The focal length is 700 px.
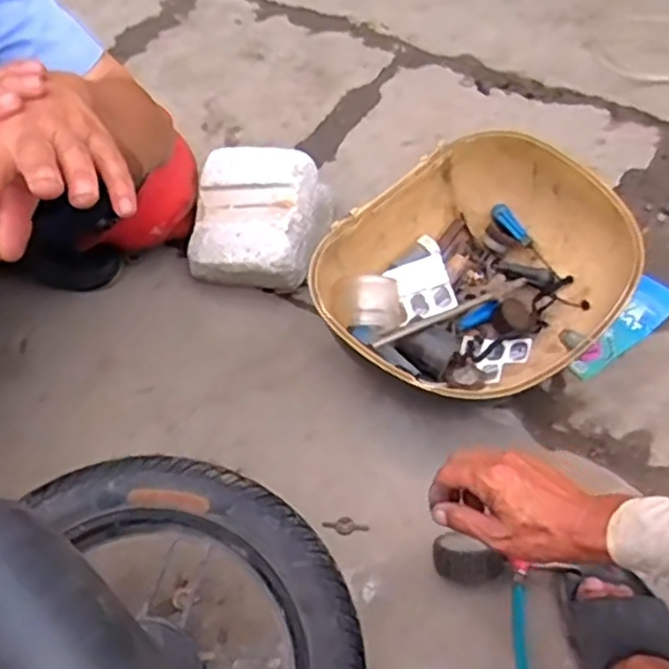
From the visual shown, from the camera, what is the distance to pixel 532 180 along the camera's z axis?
95.3 cm

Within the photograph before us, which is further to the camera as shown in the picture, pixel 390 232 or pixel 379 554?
pixel 390 232

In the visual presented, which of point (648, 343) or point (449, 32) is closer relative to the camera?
point (648, 343)

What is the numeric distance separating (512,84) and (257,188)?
55.6 centimetres

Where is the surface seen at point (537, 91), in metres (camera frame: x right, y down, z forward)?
(0.359, -0.429, 1.241)

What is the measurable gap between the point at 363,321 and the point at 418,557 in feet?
0.954

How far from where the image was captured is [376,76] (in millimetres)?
1277

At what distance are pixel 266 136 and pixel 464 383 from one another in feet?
1.998

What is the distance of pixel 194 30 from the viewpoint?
4.596 ft

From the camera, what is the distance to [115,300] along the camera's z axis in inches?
40.64

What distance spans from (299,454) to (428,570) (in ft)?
0.691

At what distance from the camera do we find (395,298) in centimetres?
88.7

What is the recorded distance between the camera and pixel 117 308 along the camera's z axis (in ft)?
3.356

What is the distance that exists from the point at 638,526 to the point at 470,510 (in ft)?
0.444

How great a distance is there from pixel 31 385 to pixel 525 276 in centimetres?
68.7

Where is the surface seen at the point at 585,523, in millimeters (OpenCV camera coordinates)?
(195, 146, 543)

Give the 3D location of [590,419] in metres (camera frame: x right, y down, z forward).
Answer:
(0.323, 0.107, 0.885)

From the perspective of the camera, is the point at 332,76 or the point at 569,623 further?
the point at 332,76

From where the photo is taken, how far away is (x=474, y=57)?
128.9cm

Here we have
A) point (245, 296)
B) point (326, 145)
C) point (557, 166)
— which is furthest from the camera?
point (326, 145)

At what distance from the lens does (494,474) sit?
570 mm

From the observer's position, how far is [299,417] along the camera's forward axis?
2.961ft

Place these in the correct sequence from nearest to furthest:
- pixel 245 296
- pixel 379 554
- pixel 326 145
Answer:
pixel 379 554 < pixel 245 296 < pixel 326 145
